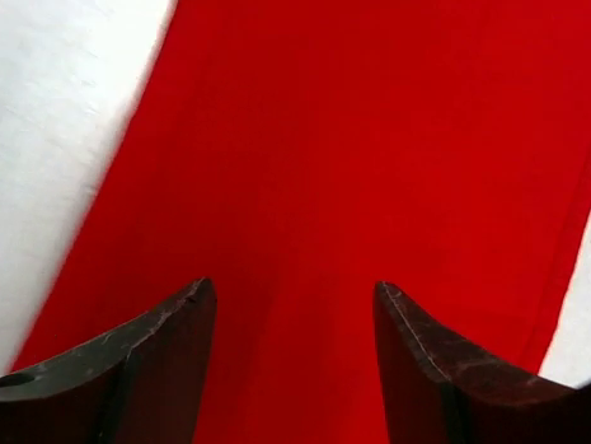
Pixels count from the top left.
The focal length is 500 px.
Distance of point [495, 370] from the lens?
Close to 80 mm.

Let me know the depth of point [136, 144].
I'd estimate 191 mm.

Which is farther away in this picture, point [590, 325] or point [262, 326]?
It's point [590, 325].

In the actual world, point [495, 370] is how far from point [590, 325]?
About 223 mm apart.

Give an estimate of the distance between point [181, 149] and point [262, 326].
Approximately 79 mm.

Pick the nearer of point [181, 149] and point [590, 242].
Point [181, 149].

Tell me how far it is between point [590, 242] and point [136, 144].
Approximately 225 mm.

